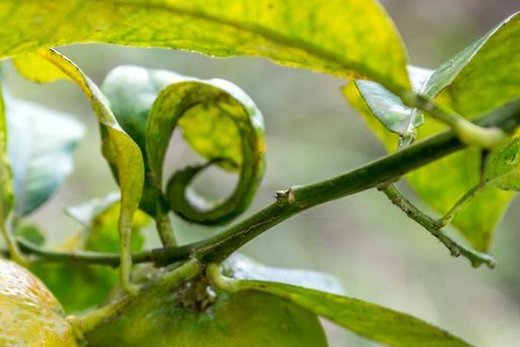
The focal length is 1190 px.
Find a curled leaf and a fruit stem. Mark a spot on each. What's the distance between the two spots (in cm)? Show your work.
Curled leaf: pixel (109, 140), depth ~ 25.6 cm
Fruit stem: pixel (132, 298), depth ~ 25.2 cm
Gap across the image ~ 3.4 cm
Depth gap = 25.6 - 25.2 = 0.4 cm
Straight-line distance = sqrt(gap across the image**2 + depth gap**2) = sqrt(3.4**2 + 0.4**2) = 3.4 cm
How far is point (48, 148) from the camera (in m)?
0.310
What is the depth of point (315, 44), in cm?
20.9
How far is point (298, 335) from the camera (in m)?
0.259
